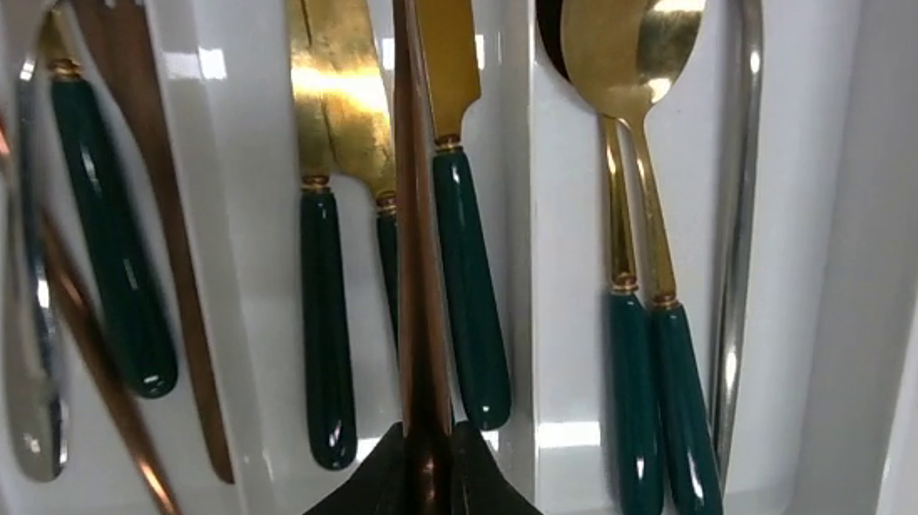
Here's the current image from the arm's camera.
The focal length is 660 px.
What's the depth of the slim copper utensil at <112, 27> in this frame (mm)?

155 millimetres.

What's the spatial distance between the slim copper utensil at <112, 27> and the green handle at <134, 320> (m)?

0.07 metres.

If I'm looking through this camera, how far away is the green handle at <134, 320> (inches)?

7 inches.

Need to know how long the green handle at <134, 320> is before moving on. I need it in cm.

8 centimetres.

